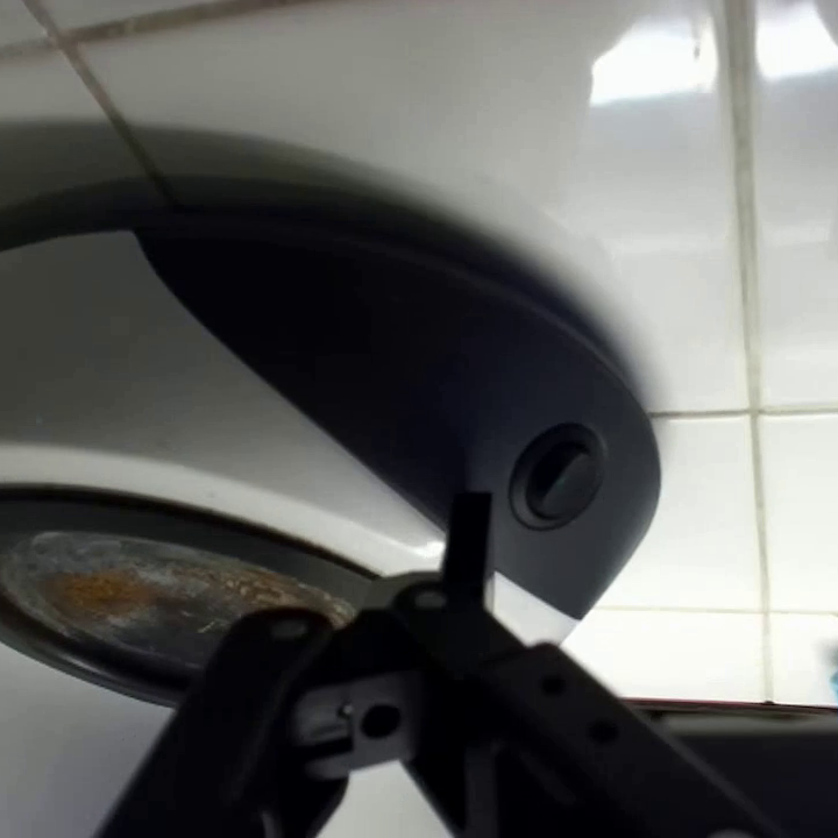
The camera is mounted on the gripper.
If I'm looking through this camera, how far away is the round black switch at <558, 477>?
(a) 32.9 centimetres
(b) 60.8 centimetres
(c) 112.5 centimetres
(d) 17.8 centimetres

d

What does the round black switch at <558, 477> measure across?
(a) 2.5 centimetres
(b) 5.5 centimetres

a

